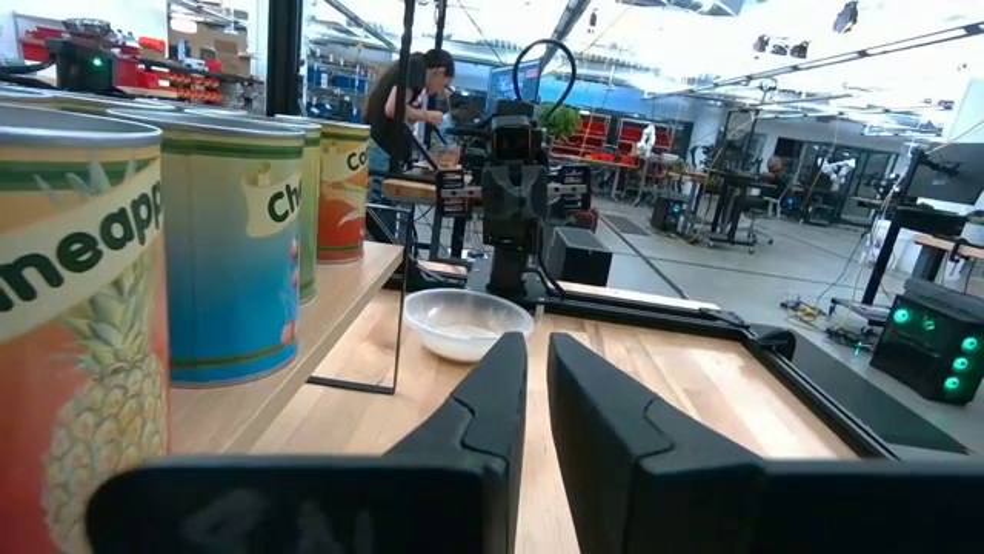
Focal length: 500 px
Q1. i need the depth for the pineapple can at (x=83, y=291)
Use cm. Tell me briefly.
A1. 9.1 cm.

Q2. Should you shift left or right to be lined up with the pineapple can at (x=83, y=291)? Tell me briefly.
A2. The pineapple can at (x=83, y=291)? left.

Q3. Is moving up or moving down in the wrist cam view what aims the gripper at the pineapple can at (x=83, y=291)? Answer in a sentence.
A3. It has to go up to point at the pineapple can at (x=83, y=291).

